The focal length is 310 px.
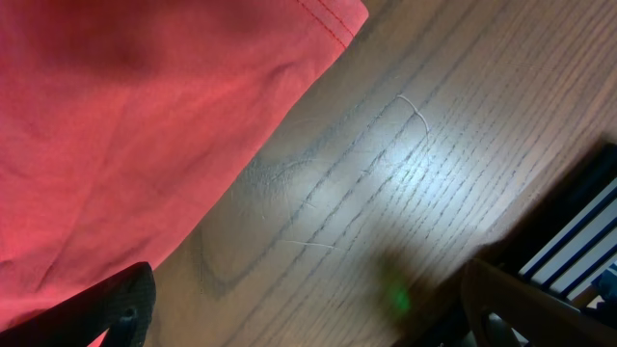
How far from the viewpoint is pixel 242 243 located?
21.2 cm

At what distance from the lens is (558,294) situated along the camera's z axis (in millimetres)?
209

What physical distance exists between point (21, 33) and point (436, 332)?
0.332 metres

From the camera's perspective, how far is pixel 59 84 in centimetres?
15.4

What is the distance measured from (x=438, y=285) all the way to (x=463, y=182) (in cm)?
9.0

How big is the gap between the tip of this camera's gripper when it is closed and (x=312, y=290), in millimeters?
150

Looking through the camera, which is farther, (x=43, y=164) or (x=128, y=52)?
(x=43, y=164)

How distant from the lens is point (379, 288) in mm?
239

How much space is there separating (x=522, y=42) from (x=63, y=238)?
292 millimetres

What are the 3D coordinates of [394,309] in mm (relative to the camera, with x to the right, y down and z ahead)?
(72, 111, 250)

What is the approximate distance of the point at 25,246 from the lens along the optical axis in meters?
0.189

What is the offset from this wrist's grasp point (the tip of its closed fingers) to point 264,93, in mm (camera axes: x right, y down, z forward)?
(-22, -77, 75)

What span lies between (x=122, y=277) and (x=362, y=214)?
153 mm

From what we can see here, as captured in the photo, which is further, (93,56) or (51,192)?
(51,192)

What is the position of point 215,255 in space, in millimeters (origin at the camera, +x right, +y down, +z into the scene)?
(-62, 58, 215)

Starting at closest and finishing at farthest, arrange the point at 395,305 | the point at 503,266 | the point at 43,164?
1. the point at 43,164
2. the point at 503,266
3. the point at 395,305

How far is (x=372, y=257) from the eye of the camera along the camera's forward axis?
0.226m

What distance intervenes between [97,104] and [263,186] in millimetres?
99

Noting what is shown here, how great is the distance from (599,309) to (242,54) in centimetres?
28.6

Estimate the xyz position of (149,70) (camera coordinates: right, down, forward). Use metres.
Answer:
(-0.078, -0.051, 0.156)

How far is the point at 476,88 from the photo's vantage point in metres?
0.180

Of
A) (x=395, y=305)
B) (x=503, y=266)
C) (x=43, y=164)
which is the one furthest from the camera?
(x=395, y=305)

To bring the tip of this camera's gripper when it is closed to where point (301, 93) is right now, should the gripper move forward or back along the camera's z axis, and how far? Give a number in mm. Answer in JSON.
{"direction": "forward", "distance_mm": 75}

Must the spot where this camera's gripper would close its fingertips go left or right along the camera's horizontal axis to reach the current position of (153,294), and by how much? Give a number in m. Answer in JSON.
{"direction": "left", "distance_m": 0.050}

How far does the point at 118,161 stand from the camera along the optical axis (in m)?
0.179

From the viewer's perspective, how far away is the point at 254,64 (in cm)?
16.0
